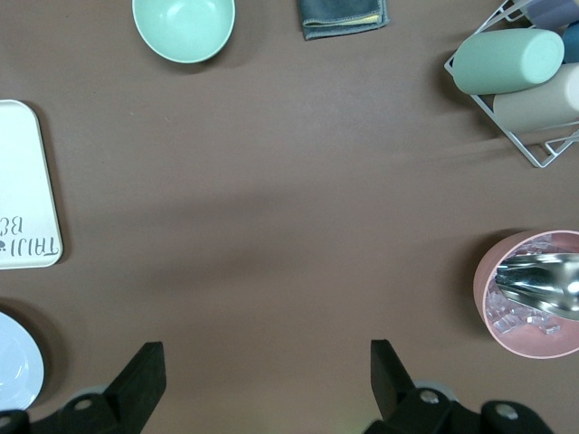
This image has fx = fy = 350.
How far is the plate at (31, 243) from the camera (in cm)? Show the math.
Actual size ≈ 25.5 cm
Opposite edges: (31, 109), (31, 267)
Apparent size = 267 - 109 = 158 px
Distance from the camera = focal length × actual size / apparent size = 350 × 25.5 / 158 = 56.5 cm
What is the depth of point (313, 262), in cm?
58.1
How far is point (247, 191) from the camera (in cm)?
55.8
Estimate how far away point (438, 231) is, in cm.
57.0
